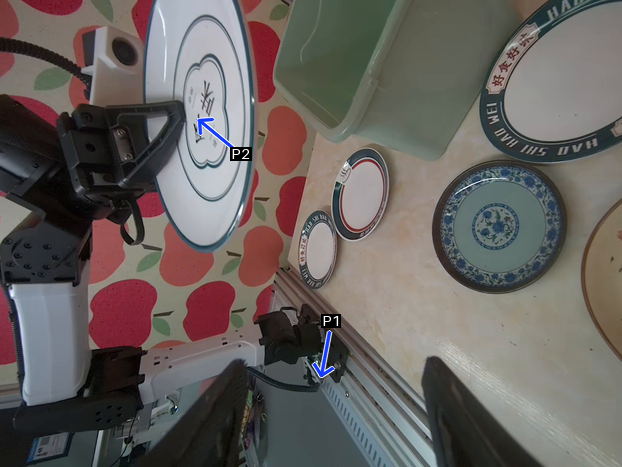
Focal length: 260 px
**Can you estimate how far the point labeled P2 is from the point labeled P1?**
Close to 53.3 cm.

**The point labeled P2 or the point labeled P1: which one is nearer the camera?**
Pretty sure it's the point labeled P2.

